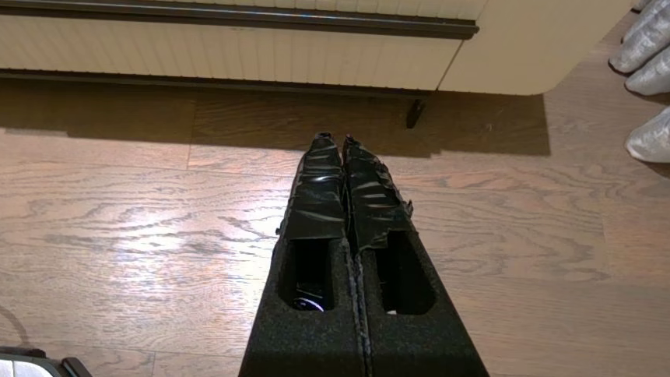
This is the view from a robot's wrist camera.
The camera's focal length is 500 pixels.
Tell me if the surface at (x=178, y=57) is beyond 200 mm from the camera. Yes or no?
yes
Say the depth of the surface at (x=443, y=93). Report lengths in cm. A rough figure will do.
82
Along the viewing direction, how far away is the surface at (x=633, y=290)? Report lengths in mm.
735
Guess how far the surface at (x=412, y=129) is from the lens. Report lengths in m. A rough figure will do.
0.79
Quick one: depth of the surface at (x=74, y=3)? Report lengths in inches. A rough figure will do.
20
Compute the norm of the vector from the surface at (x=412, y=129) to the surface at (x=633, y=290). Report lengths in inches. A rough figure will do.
15
